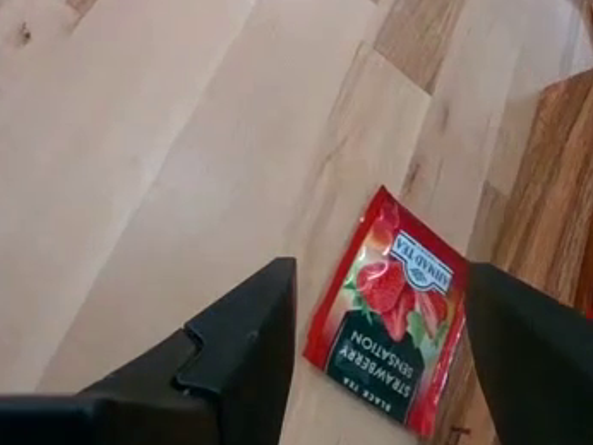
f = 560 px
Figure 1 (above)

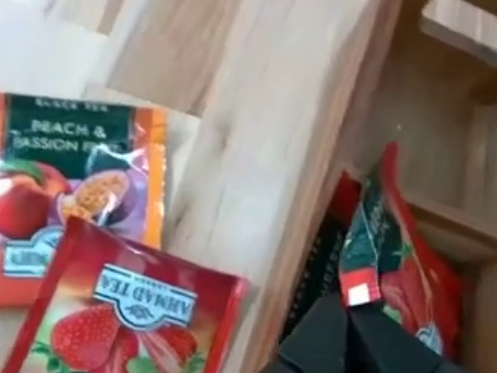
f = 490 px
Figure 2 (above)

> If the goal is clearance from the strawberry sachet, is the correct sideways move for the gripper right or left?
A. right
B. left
A
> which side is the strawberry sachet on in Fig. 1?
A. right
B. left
A
